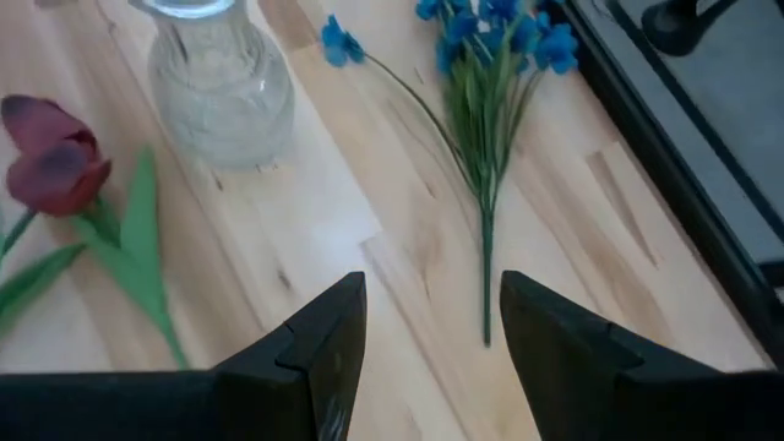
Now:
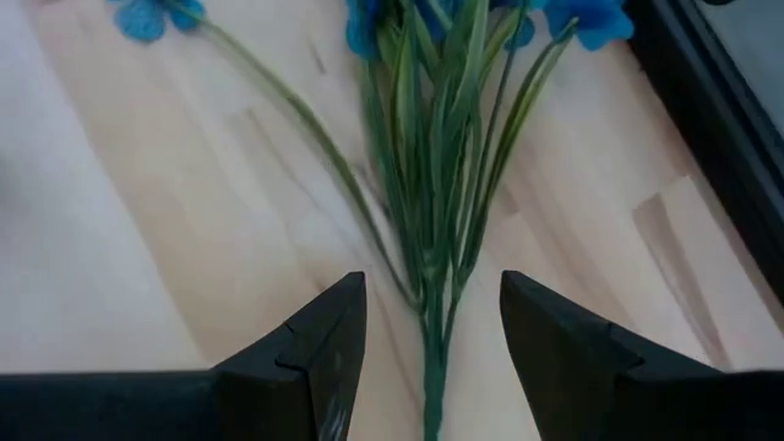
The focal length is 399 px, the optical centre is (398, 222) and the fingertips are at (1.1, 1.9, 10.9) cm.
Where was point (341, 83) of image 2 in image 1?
[431, 88]
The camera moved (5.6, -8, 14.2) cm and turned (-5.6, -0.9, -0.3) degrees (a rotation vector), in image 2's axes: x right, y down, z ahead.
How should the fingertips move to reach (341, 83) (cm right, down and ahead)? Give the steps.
Match in image 1: (431, 88)
Lens distortion: small
Corrected for the turn = (431, 88) rotated by (5.6, 0.9, 0.3) degrees = (440, 43)
Parallax in x = 440 − 341 = 99 px
Pixels from centre = 440 − 398 = 42 px
Depth = (focal length × move right − pixels from centre × move ahead) ÷ parallax = (399 × 5.6 − 42 × 14.2) ÷ 99 = (2234.4 − 596.4) ÷ 99 = 1638 ÷ 99 = 16.5 cm
Right of the camera = (x − centre x) × depth ÷ focal length = (341 − 398) × 16.5 ÷ 399 = -2.4 cm
Down from the camera = (y − centre y) × depth ÷ focal length = (83 − 222) × 16.5 ÷ 399 = -5.7 cm
From the fingertips = (right, down, depth) − fingertips = (-2.4, -5.7, 16.5) − (1.1, 1.9, 10.9) = (-3.5, -7.6, 5.6) cm
Is that point where the fingertips would close? no
